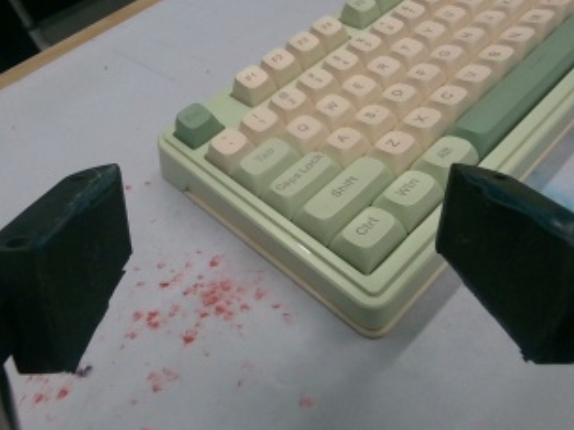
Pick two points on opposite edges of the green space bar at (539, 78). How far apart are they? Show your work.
True size ≈ 1.6 cm
Opposite edges: (524, 63), (551, 89)
Apparent size = √((551 - 524)² + (89 - 63)²) = 37 px
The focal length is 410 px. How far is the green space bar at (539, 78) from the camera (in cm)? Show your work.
Distance = focal length · true size / apparent size = 410 · 1.6 / 37 = 17.7 cm
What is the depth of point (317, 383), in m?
0.14
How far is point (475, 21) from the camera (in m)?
0.21
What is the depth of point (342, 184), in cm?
15.7
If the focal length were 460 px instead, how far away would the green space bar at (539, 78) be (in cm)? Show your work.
Distance = focal length · true size / apparent size = 460 · 1.6 / 37 = 19.9 cm
